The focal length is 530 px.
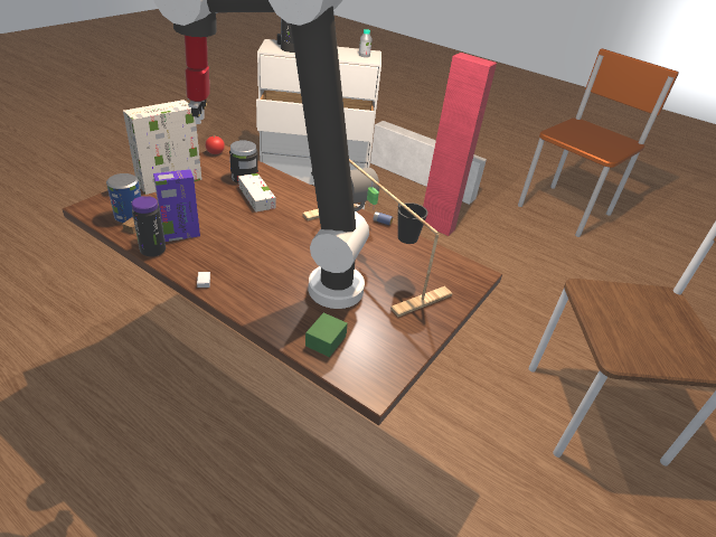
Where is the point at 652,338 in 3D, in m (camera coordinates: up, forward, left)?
(-0.219, 1.654, -0.923)

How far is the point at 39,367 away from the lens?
1910mm

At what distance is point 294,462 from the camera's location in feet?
5.615

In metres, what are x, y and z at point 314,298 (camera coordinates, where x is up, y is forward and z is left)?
(-0.067, 1.194, 0.097)

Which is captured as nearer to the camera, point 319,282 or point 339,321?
point 339,321

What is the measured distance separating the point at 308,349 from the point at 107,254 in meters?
1.730

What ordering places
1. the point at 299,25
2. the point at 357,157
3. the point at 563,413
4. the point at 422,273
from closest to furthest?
the point at 299,25 < the point at 422,273 < the point at 563,413 < the point at 357,157

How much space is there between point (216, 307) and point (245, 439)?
2.540 ft

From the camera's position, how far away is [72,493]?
1.565 metres

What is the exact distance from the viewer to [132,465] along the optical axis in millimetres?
1651

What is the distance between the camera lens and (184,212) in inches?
50.97

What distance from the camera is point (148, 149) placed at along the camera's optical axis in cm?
141.7

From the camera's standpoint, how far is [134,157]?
144.3 cm

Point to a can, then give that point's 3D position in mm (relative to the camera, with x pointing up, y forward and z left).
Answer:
(123,195), at (182, 1315, 583)

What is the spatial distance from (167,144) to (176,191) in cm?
26.3

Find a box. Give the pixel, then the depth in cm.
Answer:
(162, 141), 143.2 cm

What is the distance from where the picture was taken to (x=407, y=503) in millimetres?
1638

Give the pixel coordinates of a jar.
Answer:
(243,159)

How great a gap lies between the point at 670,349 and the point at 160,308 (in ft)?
6.157

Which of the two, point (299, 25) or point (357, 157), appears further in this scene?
point (357, 157)
